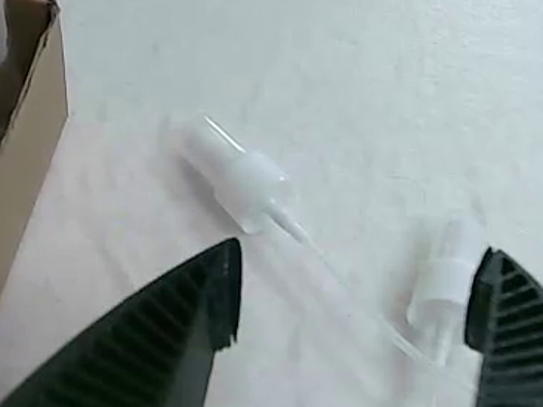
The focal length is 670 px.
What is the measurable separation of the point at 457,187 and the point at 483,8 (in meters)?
0.112

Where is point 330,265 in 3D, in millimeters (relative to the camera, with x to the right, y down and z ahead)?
(20, 20, 224)

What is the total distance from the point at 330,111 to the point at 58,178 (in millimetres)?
106

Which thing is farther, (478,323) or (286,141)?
(286,141)

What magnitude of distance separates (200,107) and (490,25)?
0.148 meters

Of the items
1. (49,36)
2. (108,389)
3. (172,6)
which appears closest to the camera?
(108,389)

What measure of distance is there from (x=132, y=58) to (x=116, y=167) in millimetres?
54

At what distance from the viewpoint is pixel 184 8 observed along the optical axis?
0.283 metres

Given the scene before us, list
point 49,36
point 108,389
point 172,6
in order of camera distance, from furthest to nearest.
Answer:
point 172,6 → point 49,36 → point 108,389

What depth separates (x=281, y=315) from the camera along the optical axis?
0.211 meters

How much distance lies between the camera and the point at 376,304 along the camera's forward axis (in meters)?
0.219

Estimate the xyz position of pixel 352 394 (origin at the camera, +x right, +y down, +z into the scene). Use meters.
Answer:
(0.024, 0.056, 0.202)

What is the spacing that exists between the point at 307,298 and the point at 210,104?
0.086 m

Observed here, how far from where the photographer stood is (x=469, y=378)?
0.210m

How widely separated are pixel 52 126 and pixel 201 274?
0.380 feet

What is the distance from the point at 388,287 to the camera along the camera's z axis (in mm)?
223

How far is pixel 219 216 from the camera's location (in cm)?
22.8

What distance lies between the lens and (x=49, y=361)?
102 mm

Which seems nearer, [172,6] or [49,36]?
[49,36]

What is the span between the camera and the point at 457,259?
22.1 cm

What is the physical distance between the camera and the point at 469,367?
0.212m

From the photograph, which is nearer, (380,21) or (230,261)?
(230,261)

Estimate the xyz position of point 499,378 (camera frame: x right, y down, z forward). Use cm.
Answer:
(3.2, 2.4, 9.7)
